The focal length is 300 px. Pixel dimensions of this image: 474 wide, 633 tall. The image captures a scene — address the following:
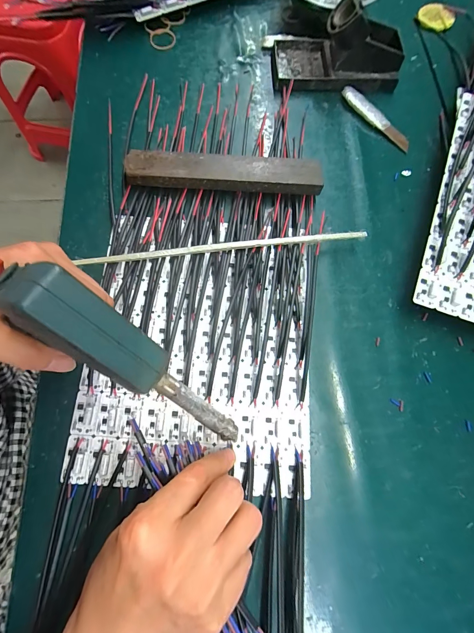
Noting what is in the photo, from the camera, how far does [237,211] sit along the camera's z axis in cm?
30.2

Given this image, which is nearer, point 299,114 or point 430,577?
point 430,577

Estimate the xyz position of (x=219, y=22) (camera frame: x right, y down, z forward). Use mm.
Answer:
(-25, -393, 380)

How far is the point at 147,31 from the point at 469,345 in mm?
521

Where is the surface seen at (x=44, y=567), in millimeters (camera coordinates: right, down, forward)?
(-142, 183, 219)

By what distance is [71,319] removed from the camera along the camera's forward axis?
135 mm

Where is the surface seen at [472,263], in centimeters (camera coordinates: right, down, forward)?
(21.3, -4.9, 27.9)

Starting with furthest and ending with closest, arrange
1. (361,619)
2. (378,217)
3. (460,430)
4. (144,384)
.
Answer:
1. (378,217)
2. (460,430)
3. (361,619)
4. (144,384)

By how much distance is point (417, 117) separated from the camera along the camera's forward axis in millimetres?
360

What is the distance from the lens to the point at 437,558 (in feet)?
0.795

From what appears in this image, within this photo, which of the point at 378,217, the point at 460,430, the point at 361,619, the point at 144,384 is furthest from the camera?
the point at 378,217

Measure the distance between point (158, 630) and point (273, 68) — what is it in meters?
0.523

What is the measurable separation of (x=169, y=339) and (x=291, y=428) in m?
0.131

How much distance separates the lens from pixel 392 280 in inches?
11.93

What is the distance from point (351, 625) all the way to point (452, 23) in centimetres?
66.8

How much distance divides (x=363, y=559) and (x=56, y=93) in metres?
1.540

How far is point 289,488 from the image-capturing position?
247 mm

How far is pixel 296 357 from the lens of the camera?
27.5cm

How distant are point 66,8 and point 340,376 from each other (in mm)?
506

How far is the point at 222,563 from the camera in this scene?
17.0 cm

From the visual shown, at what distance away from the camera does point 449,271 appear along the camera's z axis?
27.8 cm

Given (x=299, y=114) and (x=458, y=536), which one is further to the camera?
(x=299, y=114)

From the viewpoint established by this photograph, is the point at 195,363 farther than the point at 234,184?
No
